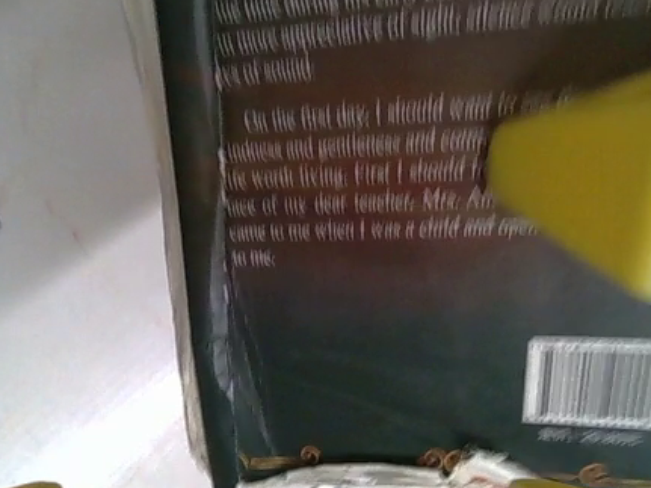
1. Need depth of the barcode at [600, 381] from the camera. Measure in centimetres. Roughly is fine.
~14 centimetres
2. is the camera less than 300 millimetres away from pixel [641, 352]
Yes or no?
yes
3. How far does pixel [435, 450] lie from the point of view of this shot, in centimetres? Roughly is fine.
~15 centimetres
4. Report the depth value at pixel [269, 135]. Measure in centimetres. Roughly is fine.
~13 centimetres
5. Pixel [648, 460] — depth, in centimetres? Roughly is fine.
~14 centimetres
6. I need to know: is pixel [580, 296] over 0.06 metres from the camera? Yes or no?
yes
